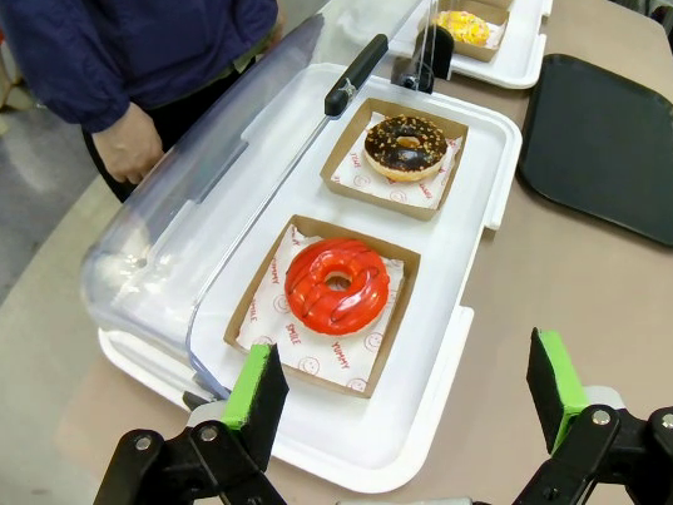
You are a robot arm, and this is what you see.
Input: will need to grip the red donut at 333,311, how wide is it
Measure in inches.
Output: 3.5 in.
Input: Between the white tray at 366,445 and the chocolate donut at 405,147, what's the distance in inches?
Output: 12.4 in.
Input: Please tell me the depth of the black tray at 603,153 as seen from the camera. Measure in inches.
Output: 22.2 in.
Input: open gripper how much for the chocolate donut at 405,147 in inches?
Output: 3.6 in.
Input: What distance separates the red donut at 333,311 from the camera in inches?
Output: 14.5 in.
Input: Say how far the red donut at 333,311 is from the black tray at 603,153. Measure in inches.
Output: 17.0 in.
